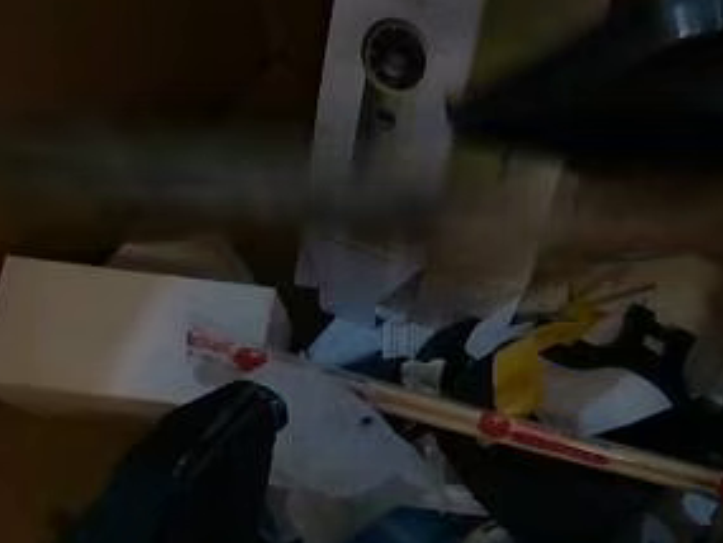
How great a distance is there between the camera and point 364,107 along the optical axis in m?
0.349

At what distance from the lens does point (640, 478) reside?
0.334 meters

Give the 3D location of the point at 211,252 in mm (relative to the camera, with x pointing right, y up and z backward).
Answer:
(-55, 7, -400)

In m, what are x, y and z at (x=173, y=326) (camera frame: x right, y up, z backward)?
(-0.061, -0.018, -0.355)

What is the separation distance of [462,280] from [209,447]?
277 millimetres

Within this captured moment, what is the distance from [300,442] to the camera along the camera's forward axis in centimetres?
31.7

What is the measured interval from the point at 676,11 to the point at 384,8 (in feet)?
0.803

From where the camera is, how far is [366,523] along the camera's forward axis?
0.338 metres

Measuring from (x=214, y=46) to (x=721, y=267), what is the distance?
0.734ft

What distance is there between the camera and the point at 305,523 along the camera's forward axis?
0.327 metres

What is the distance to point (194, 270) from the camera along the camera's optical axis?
0.394 metres

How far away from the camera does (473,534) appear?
1.110ft

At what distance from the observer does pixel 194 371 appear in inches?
13.69

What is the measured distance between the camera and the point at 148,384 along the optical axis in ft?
1.143

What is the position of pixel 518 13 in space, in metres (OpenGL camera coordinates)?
(0.049, 0.080, -0.319)

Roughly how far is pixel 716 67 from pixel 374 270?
282 mm

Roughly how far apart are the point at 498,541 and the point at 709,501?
0.075 metres
